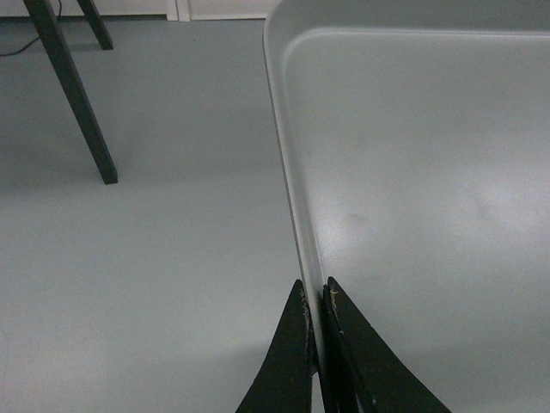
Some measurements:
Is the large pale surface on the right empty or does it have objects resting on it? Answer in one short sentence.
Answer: The large pale surface is empty.
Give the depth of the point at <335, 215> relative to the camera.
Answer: ~11.2 centimetres
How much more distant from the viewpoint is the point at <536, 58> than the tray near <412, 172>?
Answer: ~3.7 centimetres
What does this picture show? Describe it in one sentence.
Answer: A dark gripper is at the edge of a large, smooth, pale grey surface with a raised rim, with a grey floor and two dark legs visible to the left.
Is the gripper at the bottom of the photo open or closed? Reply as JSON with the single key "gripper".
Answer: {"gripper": "closed"}
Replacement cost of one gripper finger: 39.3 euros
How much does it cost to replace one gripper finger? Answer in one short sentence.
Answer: Replacing one gripper finger costs 39.3 euros.
